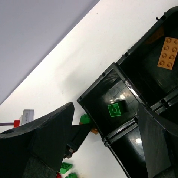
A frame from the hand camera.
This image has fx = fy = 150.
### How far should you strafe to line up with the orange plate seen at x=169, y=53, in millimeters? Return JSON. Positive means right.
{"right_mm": 129}

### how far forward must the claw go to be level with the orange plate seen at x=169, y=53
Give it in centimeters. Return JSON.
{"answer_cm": 17.3}

